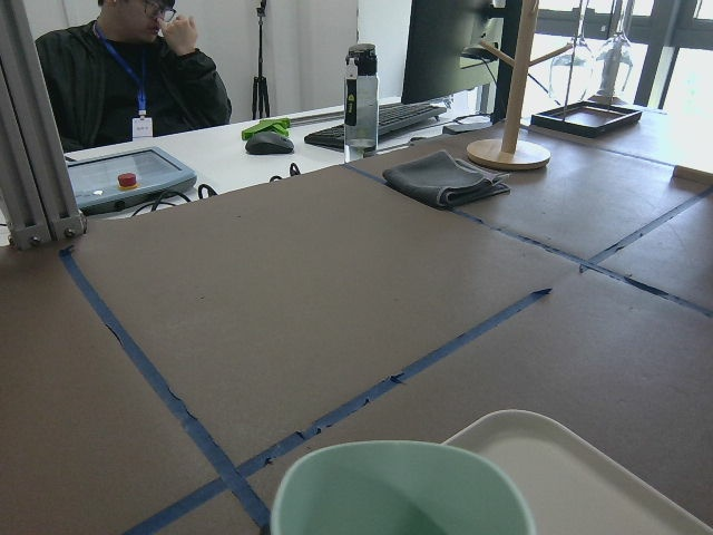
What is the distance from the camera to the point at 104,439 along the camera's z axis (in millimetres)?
316

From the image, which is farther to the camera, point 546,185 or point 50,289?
point 546,185

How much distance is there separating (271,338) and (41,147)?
307mm

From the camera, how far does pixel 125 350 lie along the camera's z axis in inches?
15.42

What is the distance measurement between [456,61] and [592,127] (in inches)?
12.33

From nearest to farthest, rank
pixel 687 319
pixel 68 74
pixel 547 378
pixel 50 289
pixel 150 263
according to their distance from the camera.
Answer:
pixel 547 378, pixel 687 319, pixel 50 289, pixel 150 263, pixel 68 74

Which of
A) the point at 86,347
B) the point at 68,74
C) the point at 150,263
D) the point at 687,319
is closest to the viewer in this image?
the point at 86,347

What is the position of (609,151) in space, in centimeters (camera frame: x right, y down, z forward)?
(42.5, -20.1, 86.9)

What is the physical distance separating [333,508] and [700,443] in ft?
0.844

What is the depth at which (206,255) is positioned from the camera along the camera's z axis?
52.6 centimetres

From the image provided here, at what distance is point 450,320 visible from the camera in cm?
43.0

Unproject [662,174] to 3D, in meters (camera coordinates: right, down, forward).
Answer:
(0.453, -0.143, 0.767)

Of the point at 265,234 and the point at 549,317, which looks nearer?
the point at 549,317

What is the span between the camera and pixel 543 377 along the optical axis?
37.0 cm

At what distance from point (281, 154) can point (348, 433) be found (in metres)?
0.927

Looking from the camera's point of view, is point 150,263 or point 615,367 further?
point 150,263

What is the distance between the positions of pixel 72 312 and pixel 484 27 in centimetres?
100.8

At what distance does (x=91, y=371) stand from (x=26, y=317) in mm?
109

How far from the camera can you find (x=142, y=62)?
152.5 centimetres

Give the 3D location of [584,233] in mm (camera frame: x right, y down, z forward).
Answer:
(255, -42, 581)

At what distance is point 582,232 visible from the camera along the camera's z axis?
584 mm

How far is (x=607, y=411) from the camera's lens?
0.340 metres

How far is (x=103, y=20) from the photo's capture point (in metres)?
1.489
